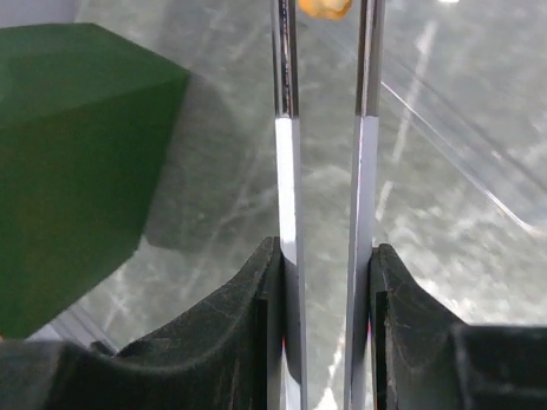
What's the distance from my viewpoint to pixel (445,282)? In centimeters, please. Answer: 33.3
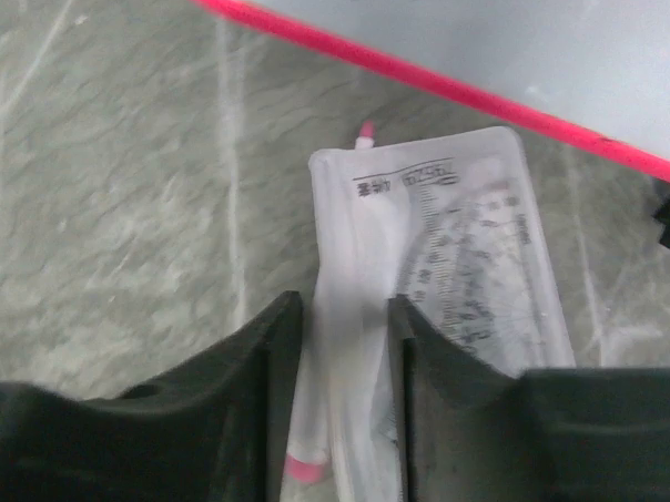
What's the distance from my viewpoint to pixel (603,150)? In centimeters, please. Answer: 12.1
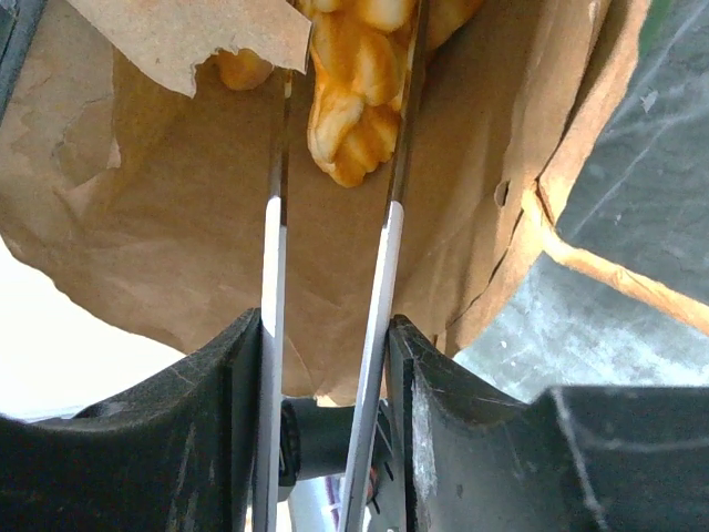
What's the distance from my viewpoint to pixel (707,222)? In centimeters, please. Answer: 16.3
